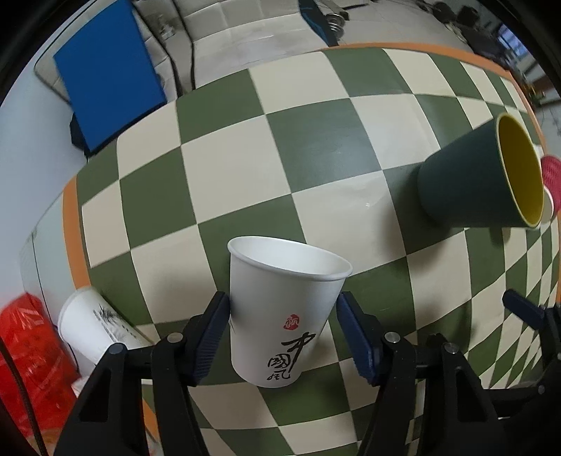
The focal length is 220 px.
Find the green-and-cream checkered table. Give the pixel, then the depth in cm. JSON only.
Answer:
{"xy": [315, 147], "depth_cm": 16.3}

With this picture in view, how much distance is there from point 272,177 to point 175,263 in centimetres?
11.0

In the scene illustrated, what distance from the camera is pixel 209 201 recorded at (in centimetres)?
16.7

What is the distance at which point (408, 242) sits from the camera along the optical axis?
0.525ft

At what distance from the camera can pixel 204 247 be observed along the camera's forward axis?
16.7 cm

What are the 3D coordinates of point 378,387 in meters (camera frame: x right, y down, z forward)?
(0.097, 0.152, 0.161)

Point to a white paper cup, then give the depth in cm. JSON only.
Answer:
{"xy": [281, 308], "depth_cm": 9.6}

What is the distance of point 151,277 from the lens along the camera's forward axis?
0.557 feet

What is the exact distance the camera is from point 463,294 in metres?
0.157

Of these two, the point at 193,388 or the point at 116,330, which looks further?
the point at 193,388

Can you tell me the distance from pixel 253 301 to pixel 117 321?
15.1cm

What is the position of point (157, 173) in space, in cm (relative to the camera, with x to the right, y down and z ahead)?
(-11.7, -5.9, 17.0)

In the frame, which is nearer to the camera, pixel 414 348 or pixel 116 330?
pixel 414 348

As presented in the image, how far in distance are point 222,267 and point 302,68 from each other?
202 mm

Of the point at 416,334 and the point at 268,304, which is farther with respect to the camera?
the point at 416,334

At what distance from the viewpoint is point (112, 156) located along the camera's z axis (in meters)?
0.173

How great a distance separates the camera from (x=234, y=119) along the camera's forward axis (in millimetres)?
166

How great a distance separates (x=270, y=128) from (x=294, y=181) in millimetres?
51

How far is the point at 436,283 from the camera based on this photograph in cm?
15.9
